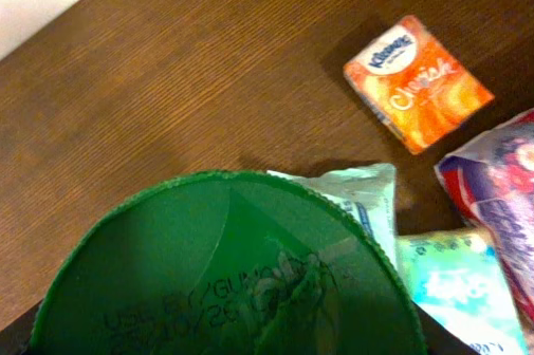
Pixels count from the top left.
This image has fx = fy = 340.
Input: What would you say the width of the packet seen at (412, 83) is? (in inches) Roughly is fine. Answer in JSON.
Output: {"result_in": 3}
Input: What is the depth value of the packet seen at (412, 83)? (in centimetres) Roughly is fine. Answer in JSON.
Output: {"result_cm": 21}
